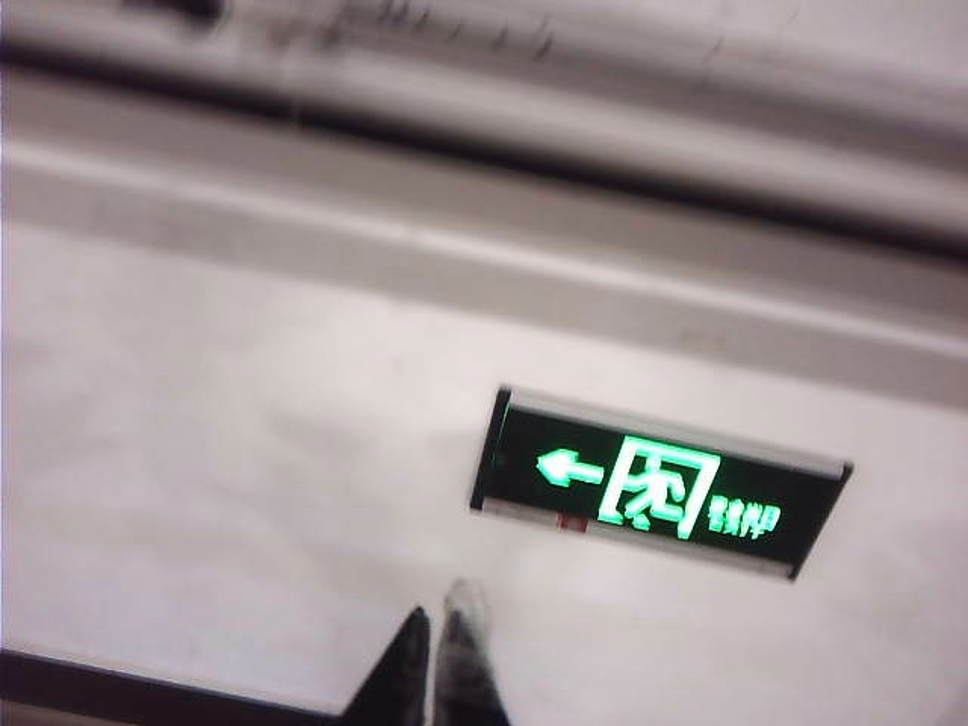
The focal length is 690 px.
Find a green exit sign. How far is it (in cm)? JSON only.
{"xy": [744, 502], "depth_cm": 61.5}
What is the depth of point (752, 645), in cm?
68.5
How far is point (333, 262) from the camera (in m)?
0.56
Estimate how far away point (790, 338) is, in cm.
56.0
